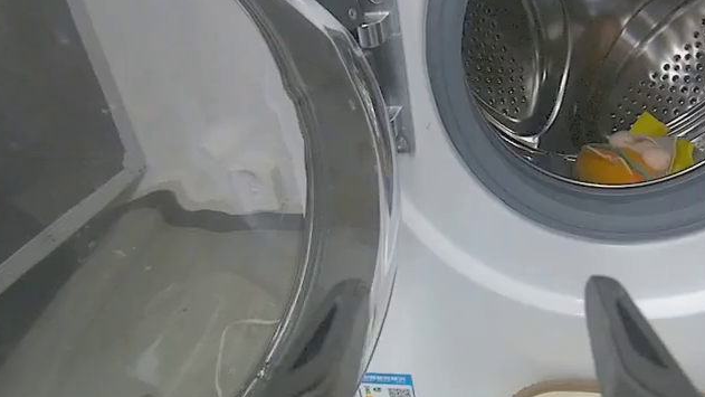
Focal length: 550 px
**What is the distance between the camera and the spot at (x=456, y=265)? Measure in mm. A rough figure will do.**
522

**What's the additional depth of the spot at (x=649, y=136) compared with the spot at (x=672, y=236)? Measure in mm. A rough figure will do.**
218

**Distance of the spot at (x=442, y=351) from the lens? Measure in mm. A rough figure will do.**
577

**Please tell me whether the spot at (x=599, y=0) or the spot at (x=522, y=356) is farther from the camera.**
spot at (x=599, y=0)

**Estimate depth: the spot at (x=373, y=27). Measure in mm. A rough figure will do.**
431

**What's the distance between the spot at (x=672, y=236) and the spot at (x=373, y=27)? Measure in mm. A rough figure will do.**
316

